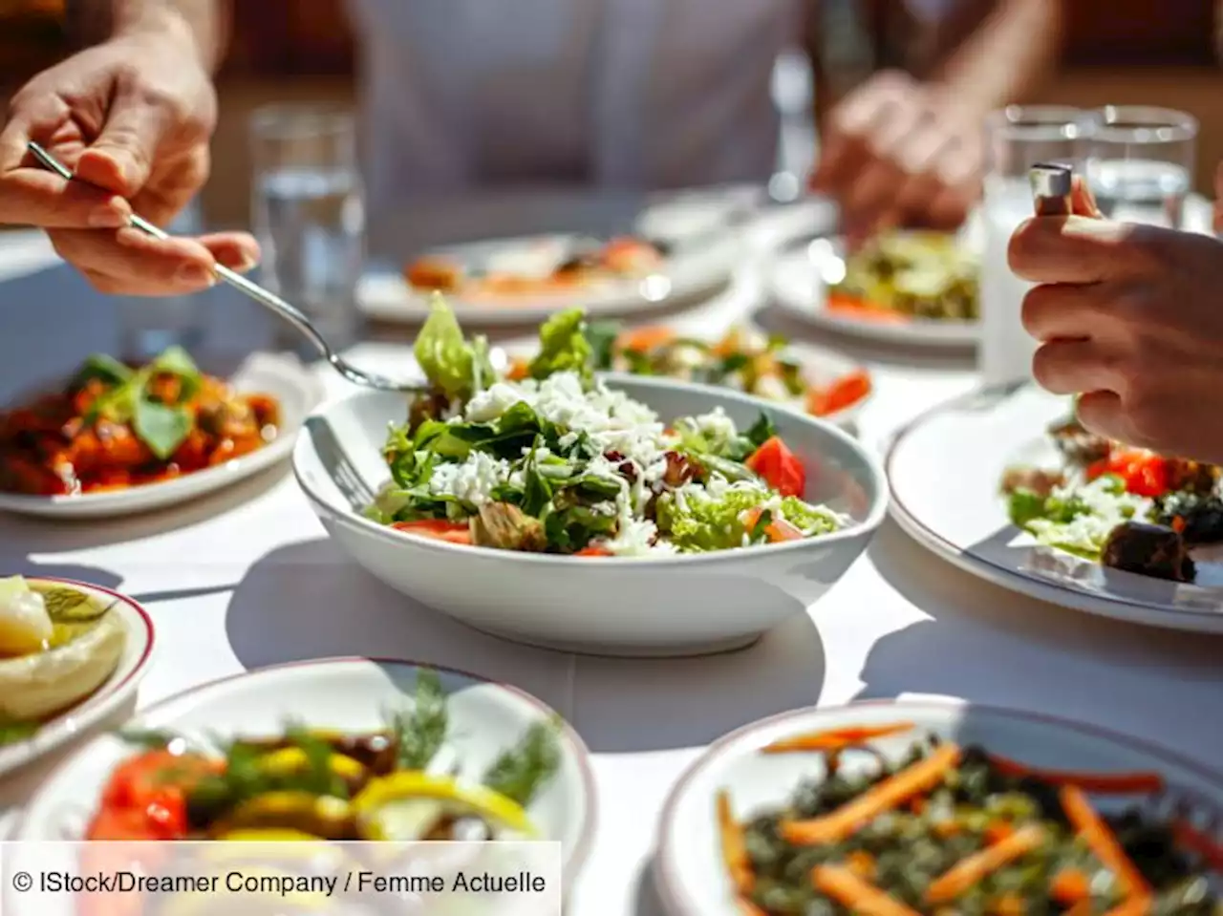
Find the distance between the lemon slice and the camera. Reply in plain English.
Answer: Roughly 61.5 centimeters.
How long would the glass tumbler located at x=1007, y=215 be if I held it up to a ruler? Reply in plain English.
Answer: Best guess, 13.6 centimeters.
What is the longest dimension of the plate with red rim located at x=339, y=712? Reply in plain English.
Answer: Roughly 17.0 centimeters at its longest.
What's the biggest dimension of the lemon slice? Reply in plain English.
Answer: It's 5.2 centimeters long.
